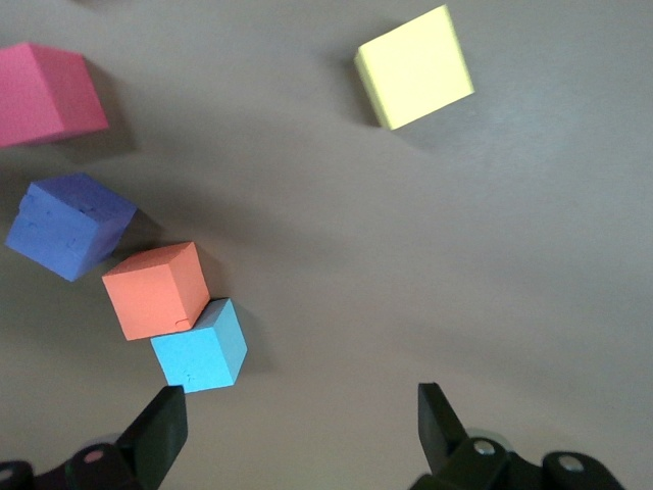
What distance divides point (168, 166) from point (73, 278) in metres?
0.12

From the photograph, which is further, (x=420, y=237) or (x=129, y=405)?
(x=129, y=405)

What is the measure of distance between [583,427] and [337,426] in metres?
0.27

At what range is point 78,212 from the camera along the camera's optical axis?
306 mm

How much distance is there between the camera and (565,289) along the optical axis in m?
0.38

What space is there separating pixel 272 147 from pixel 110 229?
6.10 inches

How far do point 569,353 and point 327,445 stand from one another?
0.28m

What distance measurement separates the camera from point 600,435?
0.43 meters

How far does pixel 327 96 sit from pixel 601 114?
231mm

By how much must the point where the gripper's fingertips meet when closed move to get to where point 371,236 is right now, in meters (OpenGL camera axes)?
(0.051, 0.069, -0.203)

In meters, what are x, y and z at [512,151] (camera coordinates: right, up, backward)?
(0.159, 0.082, -0.339)

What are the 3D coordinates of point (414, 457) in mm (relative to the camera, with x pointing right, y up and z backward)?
(98, -241, -447)

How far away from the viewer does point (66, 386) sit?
1.414 feet

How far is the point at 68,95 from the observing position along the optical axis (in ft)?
0.99

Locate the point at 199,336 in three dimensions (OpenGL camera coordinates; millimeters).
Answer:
(-111, -77, -338)

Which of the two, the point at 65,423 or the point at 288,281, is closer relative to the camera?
the point at 288,281

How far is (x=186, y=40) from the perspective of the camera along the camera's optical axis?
32.1 centimetres

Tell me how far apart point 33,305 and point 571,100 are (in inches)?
21.32

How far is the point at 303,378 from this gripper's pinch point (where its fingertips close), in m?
0.27

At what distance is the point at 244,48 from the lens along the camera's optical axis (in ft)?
1.05

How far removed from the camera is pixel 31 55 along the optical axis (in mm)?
278

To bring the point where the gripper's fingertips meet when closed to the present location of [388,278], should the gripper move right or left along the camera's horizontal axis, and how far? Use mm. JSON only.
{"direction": "right", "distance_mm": 68}

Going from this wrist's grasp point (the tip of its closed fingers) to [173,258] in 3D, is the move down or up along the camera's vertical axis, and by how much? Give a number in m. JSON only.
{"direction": "up", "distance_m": 0.050}

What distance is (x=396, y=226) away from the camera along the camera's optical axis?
0.36 metres

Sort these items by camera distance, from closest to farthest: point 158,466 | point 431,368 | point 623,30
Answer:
1. point 158,466
2. point 623,30
3. point 431,368

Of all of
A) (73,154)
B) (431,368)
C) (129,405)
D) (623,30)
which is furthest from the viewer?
(129,405)
